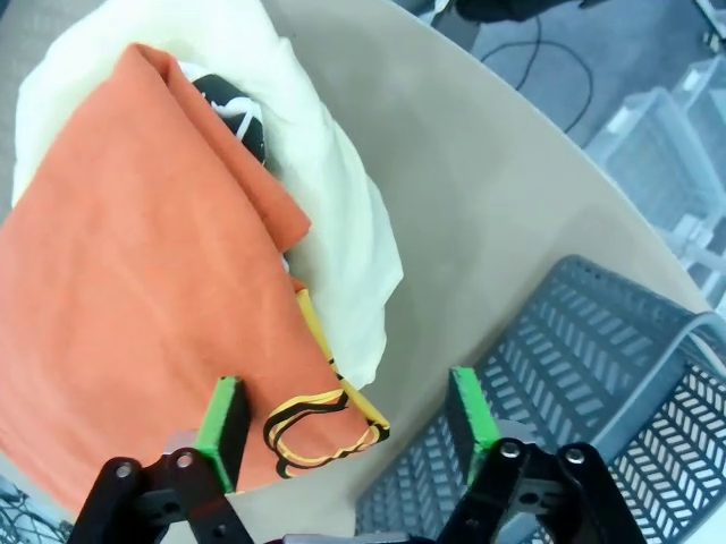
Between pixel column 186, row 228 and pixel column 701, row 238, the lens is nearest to pixel column 186, row 228.
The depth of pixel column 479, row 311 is 0.265 m.
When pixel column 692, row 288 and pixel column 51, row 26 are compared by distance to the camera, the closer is pixel column 51, row 26.
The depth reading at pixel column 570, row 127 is 1.058 m.
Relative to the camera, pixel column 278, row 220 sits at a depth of 0.143 m.
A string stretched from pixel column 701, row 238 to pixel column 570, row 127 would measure 0.679 m.
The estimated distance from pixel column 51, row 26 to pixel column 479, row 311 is 0.356 m.
